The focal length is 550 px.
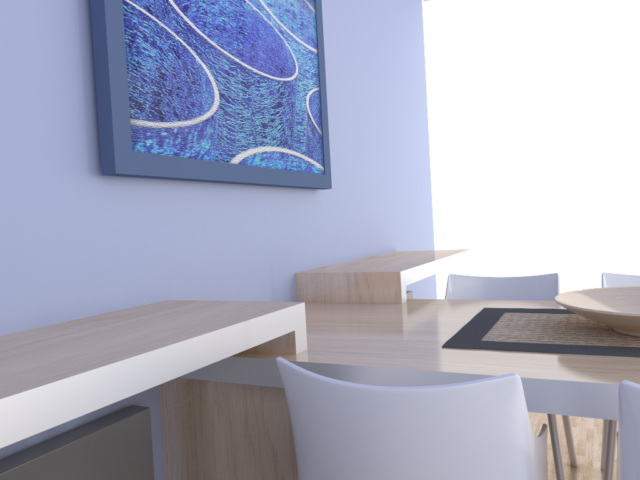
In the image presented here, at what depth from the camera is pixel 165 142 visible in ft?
5.10

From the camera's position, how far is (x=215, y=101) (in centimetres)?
176

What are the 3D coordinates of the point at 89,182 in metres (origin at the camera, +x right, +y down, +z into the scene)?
(-0.58, -0.14, 1.40)

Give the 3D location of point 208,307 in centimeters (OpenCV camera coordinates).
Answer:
(-29, 17, 143)

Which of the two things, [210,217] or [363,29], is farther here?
[363,29]

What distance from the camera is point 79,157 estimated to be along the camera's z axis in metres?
1.37

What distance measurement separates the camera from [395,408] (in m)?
0.89

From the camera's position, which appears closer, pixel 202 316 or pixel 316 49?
pixel 202 316

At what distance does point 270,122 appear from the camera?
80.8 inches

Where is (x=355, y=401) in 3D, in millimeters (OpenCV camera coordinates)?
(58, 268, 918)

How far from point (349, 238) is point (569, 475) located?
55.4 inches

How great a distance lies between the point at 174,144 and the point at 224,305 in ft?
1.62

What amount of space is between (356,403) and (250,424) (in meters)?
0.62

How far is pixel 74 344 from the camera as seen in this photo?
1.03 m

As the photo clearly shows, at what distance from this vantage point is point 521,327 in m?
1.54

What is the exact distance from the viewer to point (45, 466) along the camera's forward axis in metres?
1.17

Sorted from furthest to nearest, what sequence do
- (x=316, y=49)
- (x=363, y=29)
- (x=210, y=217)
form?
(x=363, y=29), (x=316, y=49), (x=210, y=217)

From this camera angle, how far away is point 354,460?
950 millimetres

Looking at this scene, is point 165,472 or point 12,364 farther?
point 165,472

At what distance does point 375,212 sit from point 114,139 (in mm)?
1970

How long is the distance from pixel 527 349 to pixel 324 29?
6.31ft

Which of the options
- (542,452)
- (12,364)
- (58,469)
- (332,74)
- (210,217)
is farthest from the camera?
(332,74)

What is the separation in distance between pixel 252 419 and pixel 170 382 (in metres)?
0.28
